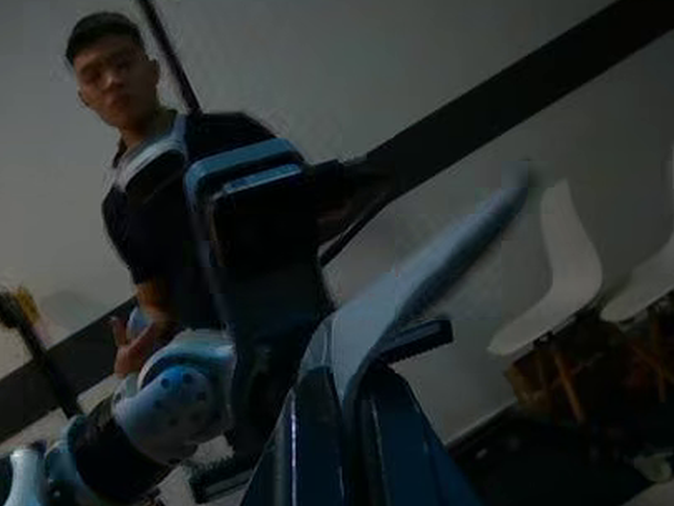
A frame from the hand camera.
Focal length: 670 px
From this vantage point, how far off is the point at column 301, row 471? Around 7.4 centimetres.
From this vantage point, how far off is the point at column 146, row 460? Around 36.6 centimetres.
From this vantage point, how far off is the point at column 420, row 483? Around 7.4 centimetres.
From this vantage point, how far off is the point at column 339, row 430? Around 8.1 centimetres.
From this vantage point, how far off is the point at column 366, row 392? Around 8.8 centimetres.
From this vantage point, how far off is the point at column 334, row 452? Around 7.7 centimetres.
